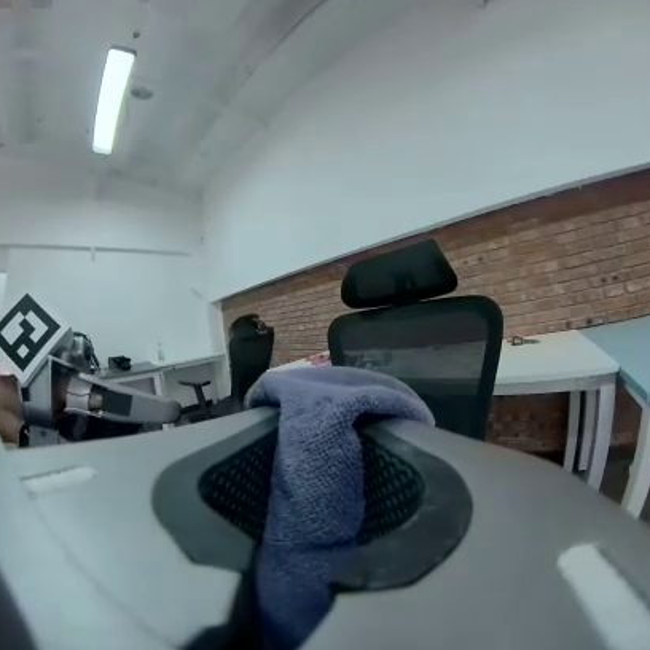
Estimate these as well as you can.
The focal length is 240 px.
need width of the headrest at pixel (408, 274)
Tell me briefly.
Answer:
Just about 15.2 centimetres.
Given the blue-grey cloth at pixel (317, 489) and the headrest at pixel (408, 274), return the one farther from the camera. Answer in a sentence.
Answer:
The headrest is the more distant one.
How far apart, point to point, are the headrest at pixel (408, 274) and the blue-grey cloth at pixel (317, 489)? Answer in a sentence.
Answer:
I'd say 61.1 centimetres.
